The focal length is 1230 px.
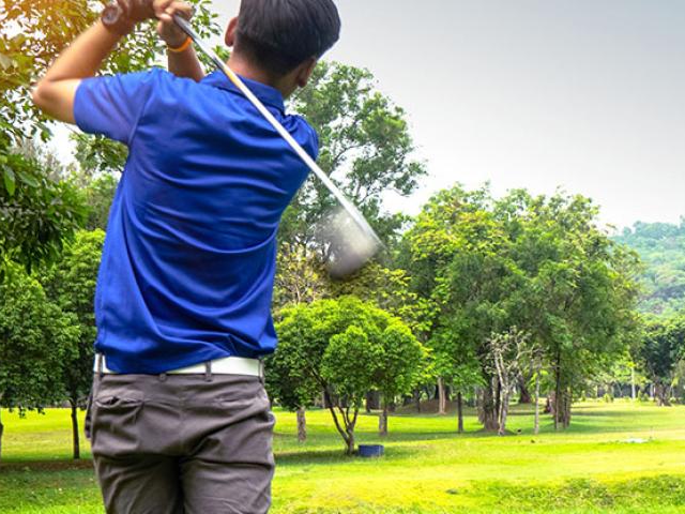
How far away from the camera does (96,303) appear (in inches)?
97.2

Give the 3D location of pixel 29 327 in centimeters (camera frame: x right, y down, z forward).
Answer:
(-782, 176, 3145)

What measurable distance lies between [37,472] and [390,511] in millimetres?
13240

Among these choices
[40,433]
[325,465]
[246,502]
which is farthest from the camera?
[40,433]

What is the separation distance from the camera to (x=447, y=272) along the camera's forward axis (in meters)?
52.2

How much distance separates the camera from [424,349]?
40.9 m

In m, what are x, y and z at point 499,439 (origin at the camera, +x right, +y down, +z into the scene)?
(6.08, 7.07, 47.24)

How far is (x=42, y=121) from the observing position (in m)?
11.1

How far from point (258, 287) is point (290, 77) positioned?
470mm

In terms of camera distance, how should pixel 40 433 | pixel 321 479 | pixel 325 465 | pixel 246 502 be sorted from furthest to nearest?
pixel 40 433
pixel 325 465
pixel 321 479
pixel 246 502

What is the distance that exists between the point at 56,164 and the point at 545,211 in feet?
76.9

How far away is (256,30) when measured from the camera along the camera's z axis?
8.56 feet

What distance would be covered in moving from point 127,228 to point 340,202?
1.69 feet

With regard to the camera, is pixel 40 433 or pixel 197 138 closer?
pixel 197 138

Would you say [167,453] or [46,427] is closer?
[167,453]

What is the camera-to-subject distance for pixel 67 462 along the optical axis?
3627 centimetres

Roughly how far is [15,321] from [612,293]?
30.4 meters

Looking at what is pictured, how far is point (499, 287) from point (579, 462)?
61.9ft

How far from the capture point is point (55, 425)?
186 feet

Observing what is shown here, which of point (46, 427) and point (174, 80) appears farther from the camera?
point (46, 427)

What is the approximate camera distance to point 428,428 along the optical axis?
5842 cm

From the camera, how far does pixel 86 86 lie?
99.3 inches

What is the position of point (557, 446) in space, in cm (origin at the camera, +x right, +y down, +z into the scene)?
(737, 649, 4172)
